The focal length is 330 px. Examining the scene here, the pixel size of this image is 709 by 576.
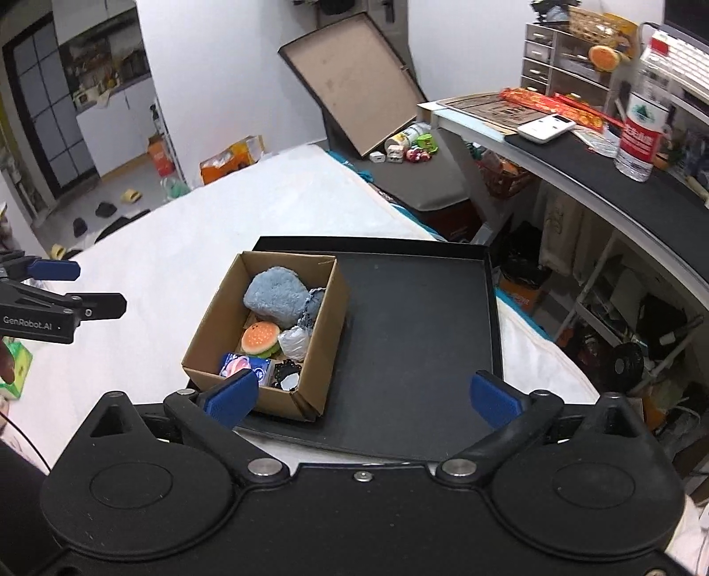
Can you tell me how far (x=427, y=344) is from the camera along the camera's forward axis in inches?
18.11

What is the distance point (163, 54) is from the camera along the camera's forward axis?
1.054m

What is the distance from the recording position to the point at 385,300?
51.6 centimetres

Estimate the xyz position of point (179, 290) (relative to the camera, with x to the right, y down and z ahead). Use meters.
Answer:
(-0.358, -0.008, 0.570)

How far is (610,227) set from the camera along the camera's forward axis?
0.571m

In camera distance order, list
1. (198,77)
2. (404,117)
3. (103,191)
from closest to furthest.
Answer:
(404,117), (198,77), (103,191)

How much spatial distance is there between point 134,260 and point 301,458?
2.058 ft

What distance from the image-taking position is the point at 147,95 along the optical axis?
6.117ft

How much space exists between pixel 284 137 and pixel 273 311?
63.84 inches

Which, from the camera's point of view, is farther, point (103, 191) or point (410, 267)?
point (103, 191)

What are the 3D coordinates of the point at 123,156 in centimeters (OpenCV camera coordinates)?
(-206.3, -119.0, 209.2)

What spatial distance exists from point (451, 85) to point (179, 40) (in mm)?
1311

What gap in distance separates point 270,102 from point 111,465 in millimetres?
1915

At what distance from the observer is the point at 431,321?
1.584 feet

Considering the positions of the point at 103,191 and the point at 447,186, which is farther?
the point at 103,191

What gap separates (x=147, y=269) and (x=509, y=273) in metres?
0.922

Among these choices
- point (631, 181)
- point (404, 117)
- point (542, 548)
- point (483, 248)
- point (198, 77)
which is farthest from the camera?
point (198, 77)

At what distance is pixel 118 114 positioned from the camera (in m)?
1.821

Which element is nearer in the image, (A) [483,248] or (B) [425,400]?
(B) [425,400]

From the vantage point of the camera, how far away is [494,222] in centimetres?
83.9

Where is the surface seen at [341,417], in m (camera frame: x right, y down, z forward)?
(-0.028, 0.156, 0.399)

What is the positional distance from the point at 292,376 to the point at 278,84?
1.708 m

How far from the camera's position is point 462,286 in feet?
1.709
